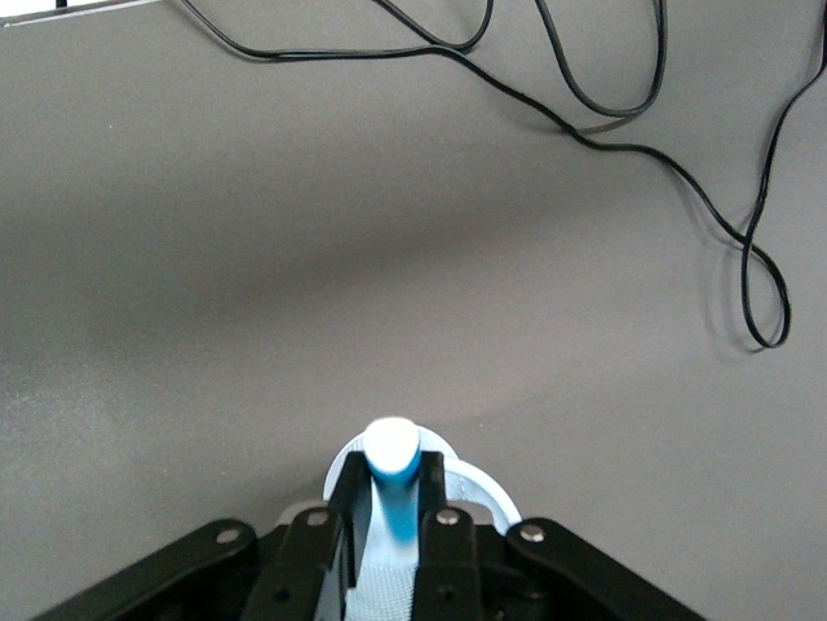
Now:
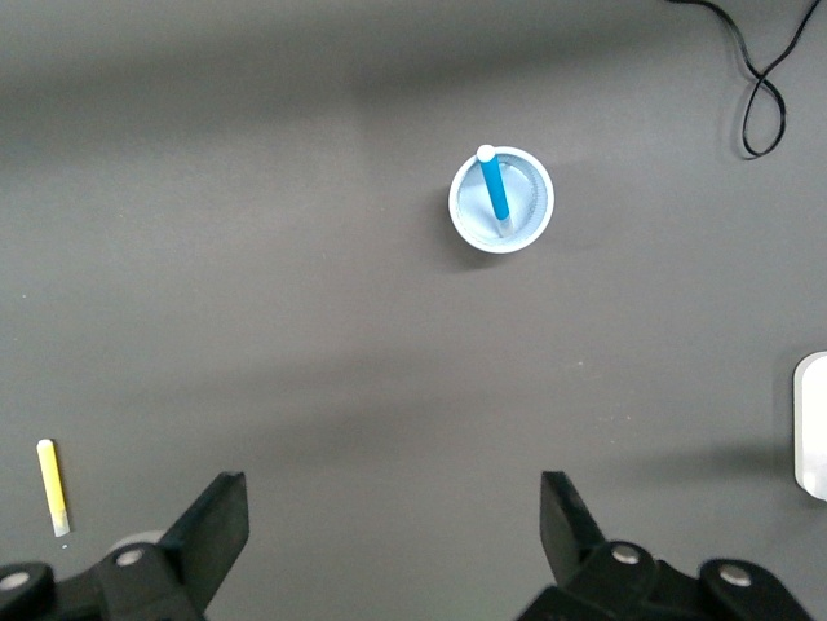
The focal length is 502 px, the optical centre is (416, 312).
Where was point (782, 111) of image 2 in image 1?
[779, 283]
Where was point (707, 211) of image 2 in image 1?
[726, 438]
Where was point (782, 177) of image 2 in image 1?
[806, 370]
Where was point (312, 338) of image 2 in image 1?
out of view
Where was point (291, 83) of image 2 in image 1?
out of view
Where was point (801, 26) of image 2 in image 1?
[765, 172]
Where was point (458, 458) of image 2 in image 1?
out of view
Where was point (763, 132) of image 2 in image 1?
[763, 311]
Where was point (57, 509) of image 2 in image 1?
out of view
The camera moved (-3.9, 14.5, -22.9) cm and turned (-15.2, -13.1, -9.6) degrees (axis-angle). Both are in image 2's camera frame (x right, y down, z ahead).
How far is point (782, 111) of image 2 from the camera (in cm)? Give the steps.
In image 1: (779, 283)
Lens distortion: small
Corrected for the turn = (779, 283) rotated by (15.2, 13.1, 9.6) degrees = (1027, 212)
Shift in x = 1027 - 782 = 245 px
Pixels from centre = 1027 - 416 = 611 px
Depth = (focal length · move right - pixels from centre · move ahead) / shift = (502 · (-3.9) - 611 · (-22.9)) / 245 = (-1957.8 - (-13991.9)) / 245 = 12034.1 / 245 = 49.1 cm
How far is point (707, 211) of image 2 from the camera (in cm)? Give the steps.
In image 1: (726, 438)
Lens distortion: small
Corrected for the turn = (726, 438) rotated by (15.2, 13.1, 9.6) degrees = (872, 379)
Shift in y = 379 - 211 = 168 px
Pixels from centre = 379 - 312 = 67 px
Depth = (focal length · move down - pixels from centre · move ahead) / shift = (502 · 14.5 - 67 · (-22.9)) / 168 = (7279 - (-1534.3)) / 168 = 8813.3 / 168 = 52.5 cm
